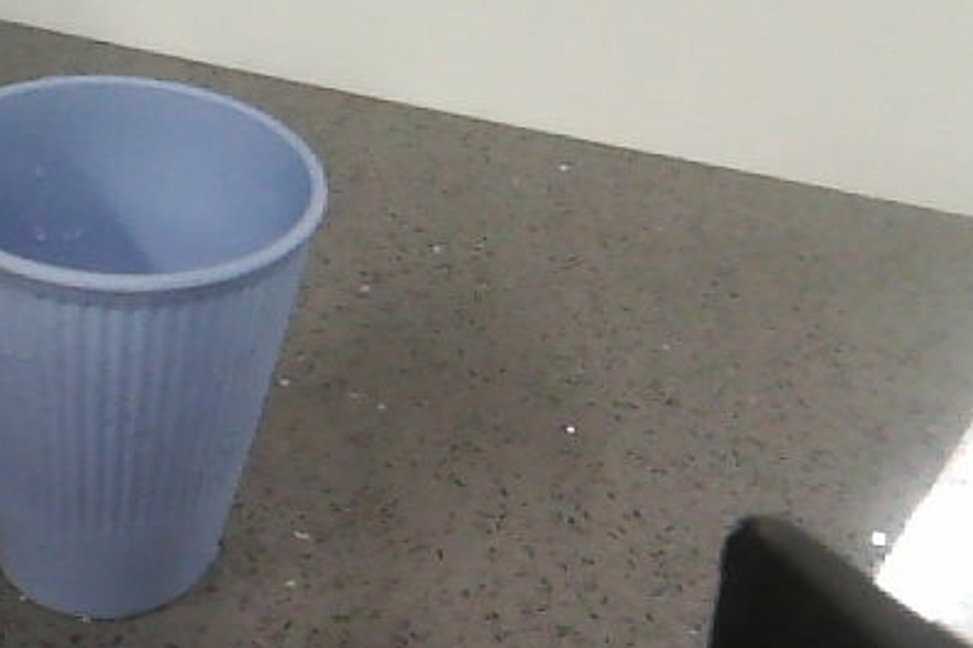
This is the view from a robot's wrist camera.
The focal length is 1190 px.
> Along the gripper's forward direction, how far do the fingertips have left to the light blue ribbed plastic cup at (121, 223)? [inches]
6.5
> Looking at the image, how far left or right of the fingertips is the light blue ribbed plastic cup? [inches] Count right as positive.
-1.9
